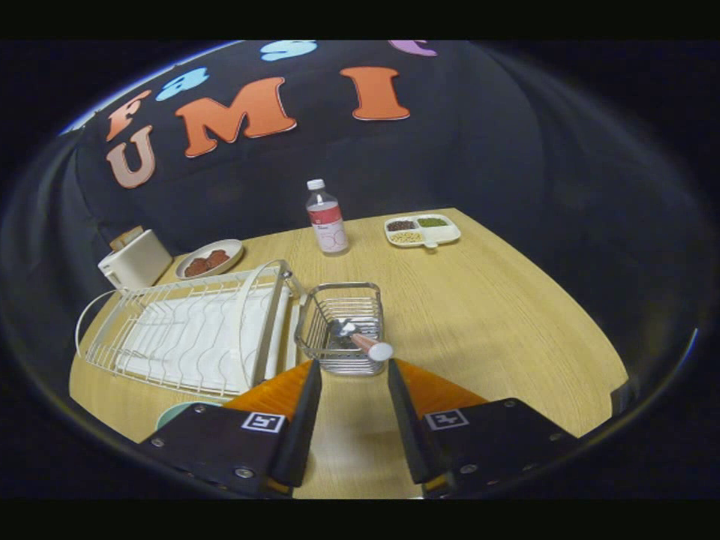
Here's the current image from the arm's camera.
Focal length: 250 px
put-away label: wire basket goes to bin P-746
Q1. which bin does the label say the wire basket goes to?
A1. bin P-746

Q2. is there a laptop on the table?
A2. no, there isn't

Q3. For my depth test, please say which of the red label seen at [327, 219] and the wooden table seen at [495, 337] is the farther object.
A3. red label

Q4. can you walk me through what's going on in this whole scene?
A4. a gripper with two dark jaws is reaching over a light wooden table that holds a white dish rack, a metal wire basket, a bottle, a toaster and a couple of dishes of food. the backdrop is black cloth with colorful cutout letters stuck on it. something with a pinkish handle is sitting in the wire basket.

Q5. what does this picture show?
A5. it's a fisheye view from a gripper over a wooden table set with kitchen things in front of a black cloth backdrop.

